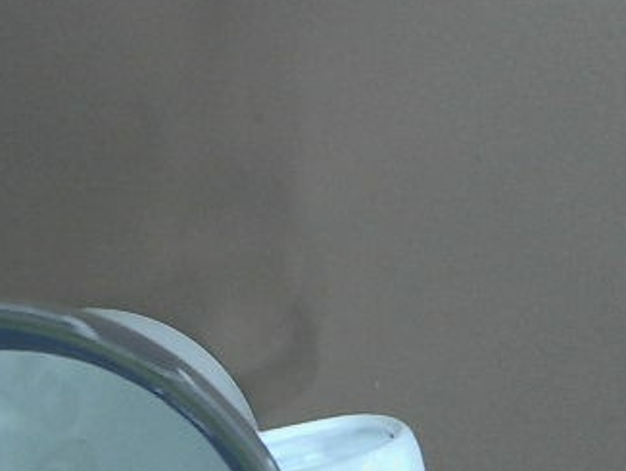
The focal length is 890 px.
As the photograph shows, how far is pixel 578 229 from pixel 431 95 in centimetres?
5.8

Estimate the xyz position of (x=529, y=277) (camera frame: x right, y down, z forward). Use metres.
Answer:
(0.063, 0.012, 0.265)

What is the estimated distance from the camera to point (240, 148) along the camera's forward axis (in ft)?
0.847

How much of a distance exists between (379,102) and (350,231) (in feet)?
0.127

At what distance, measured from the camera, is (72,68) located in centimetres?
25.4

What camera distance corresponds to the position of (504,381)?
0.867 ft

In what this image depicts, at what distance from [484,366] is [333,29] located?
10.7 centimetres

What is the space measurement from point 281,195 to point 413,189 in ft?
0.127

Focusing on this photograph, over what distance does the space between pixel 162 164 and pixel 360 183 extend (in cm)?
5.8

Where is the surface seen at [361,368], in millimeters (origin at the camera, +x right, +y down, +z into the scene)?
(14, 38, 261)

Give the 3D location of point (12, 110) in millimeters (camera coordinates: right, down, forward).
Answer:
(-87, -36, 253)

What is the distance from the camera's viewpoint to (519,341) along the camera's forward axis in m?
0.265

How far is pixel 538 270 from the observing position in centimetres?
26.5

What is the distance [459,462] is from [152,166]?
0.404ft

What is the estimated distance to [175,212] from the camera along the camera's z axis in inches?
10.11

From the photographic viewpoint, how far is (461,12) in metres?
0.262

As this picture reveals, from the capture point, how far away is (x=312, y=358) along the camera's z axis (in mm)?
260

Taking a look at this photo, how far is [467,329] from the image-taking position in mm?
263
